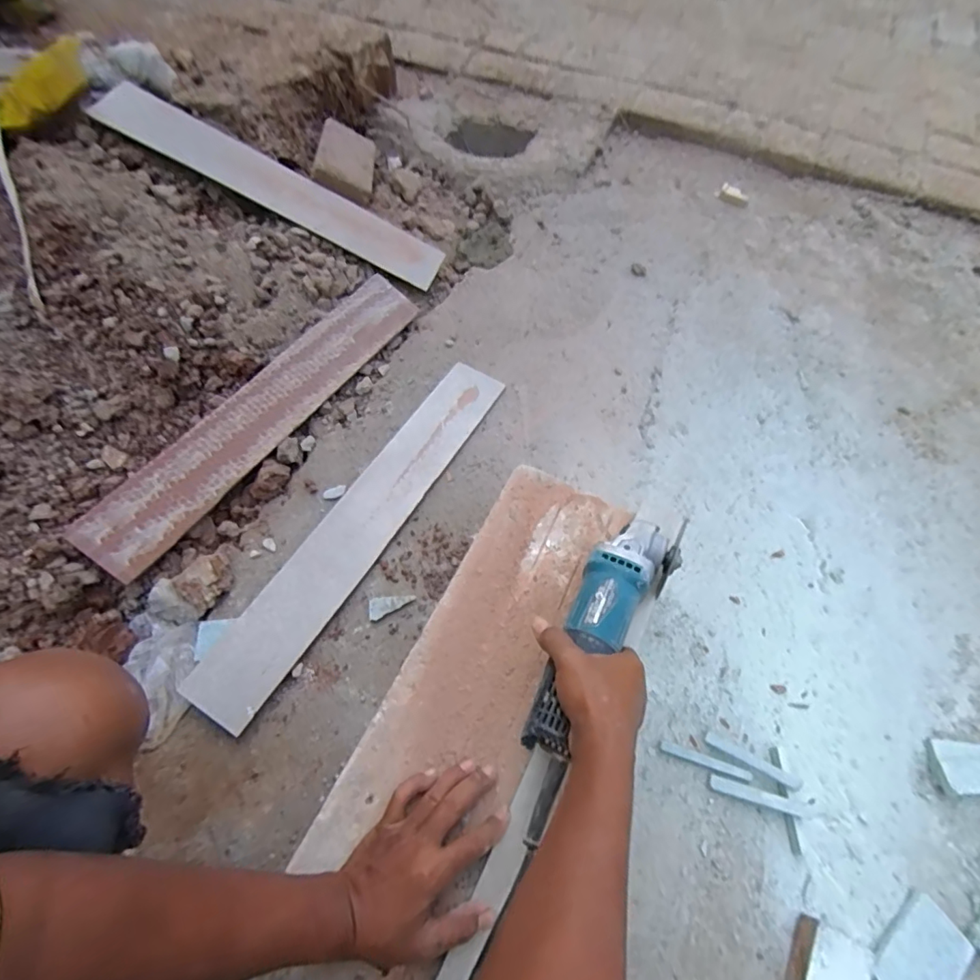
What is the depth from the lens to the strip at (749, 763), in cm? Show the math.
Edges: (705, 737), (801, 786)
Actual size parallel to the image plane ≈ 11.9 cm
Size in the image = √((801 - 705)² + (786 - 737)²) = 108 px
Focal length ≈ 520 px
Distance from the camera = focal length × actual size / size in the image = 520 × 11.9 / 108 = 57.3 cm
